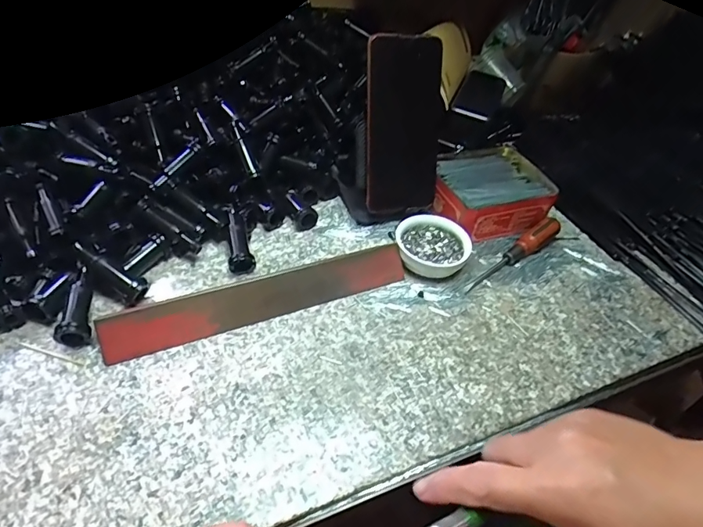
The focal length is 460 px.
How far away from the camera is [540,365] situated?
390 millimetres

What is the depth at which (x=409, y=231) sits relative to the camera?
47.5cm

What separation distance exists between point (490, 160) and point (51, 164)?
18.13 inches

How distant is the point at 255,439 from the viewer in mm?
319

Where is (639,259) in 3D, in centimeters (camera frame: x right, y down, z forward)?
(31.2, -0.4, 50.0)

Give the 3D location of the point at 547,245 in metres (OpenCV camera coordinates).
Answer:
(0.216, -0.020, 0.508)

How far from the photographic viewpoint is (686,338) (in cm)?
42.9

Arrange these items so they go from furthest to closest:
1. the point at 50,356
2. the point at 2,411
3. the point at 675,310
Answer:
the point at 675,310 > the point at 50,356 > the point at 2,411

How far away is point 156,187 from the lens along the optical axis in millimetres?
436

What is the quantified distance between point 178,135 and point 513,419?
16.21 inches

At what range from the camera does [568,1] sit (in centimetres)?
69.3

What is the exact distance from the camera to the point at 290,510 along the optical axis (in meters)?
0.290

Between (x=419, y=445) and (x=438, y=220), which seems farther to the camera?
(x=438, y=220)

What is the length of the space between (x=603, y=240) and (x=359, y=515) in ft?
1.297

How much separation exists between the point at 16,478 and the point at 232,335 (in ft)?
0.532

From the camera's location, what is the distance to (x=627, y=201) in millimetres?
551

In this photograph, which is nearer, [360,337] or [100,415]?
[100,415]

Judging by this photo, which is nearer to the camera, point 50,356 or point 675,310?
point 50,356

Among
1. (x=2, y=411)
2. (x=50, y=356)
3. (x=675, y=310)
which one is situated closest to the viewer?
(x=2, y=411)

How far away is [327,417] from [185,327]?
0.436ft

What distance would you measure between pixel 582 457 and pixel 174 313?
0.948ft

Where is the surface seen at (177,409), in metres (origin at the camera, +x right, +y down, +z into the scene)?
(-0.124, 0.104, 0.328)

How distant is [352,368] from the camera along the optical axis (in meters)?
0.368
